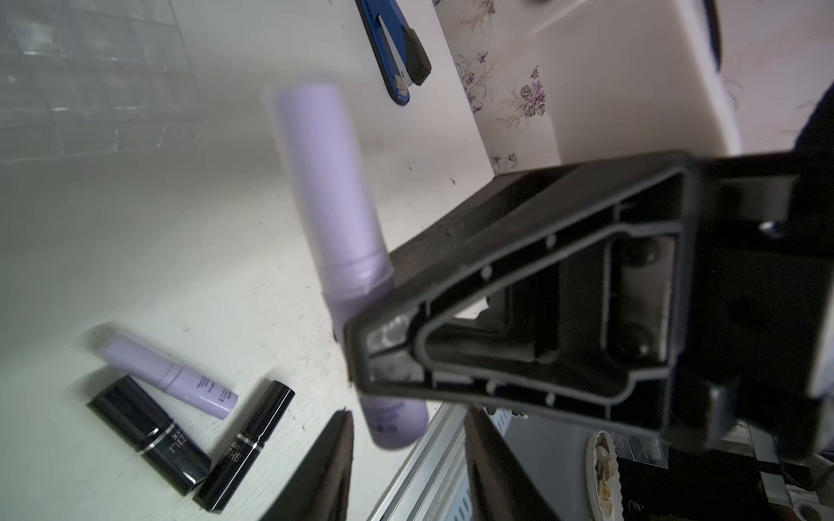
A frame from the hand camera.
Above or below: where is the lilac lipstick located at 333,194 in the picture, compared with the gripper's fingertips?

In the picture, the lilac lipstick located at 333,194 is above the gripper's fingertips.

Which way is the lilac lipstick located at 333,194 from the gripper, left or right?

Left for the lilac lipstick located at 333,194.

